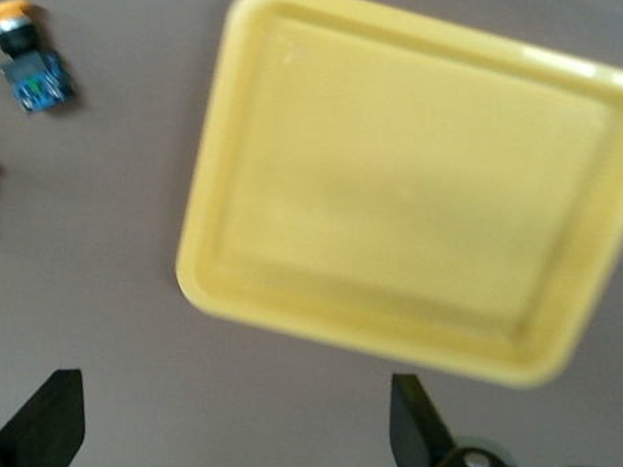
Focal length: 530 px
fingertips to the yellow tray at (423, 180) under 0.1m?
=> No.
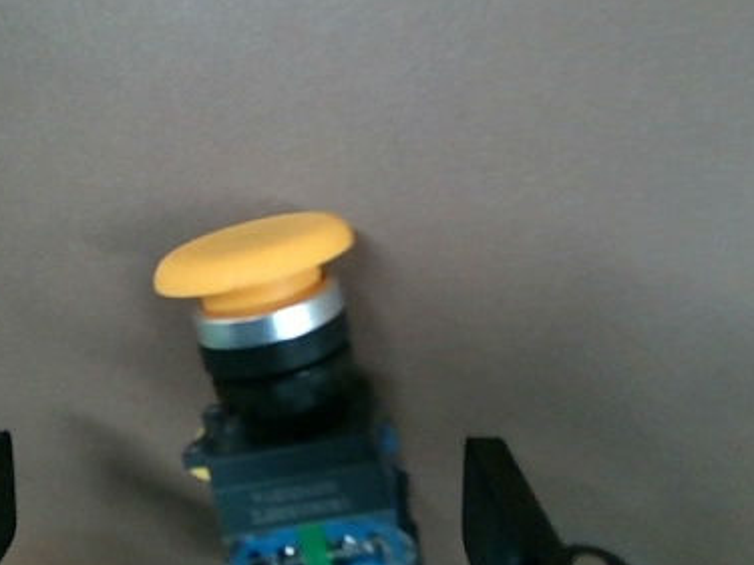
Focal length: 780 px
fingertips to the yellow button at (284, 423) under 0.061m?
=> Yes.
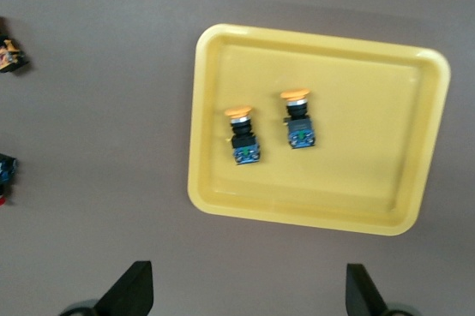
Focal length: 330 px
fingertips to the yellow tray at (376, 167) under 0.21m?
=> No.
